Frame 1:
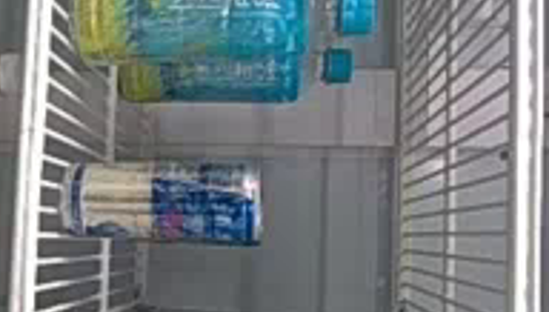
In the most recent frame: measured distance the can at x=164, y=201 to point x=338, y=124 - 33.7cm.
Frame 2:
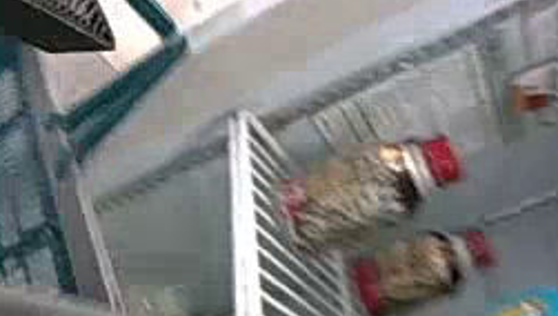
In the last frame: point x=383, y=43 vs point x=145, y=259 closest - Point x=383, y=43.
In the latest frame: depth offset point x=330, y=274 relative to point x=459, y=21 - 5.9cm.
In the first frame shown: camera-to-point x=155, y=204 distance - 40.2cm.
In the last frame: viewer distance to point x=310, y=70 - 37.9cm.
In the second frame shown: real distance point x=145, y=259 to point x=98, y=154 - 16.1cm.
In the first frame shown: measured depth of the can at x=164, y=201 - 40.3cm.
